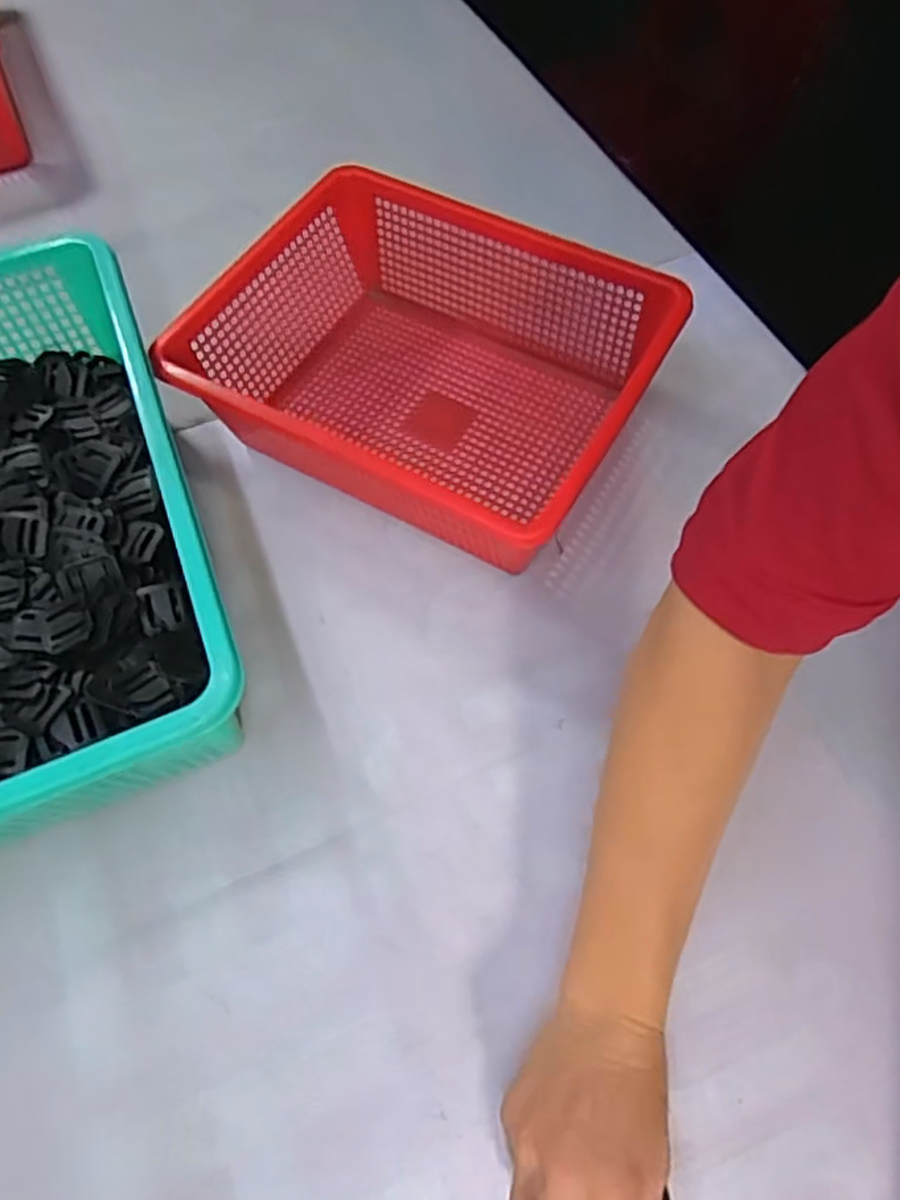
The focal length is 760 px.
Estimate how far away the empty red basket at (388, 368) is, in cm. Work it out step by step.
Edge pixels: (237, 258), (616, 440)
Real size ≈ 30.4 cm
Apparent size = √((616 − 237)² + (440 − 258)²) = 420 px
Distance from the camera = focal length × real size ÷ apparent size = 760 × 30.4 ÷ 420 = 55.0 cm
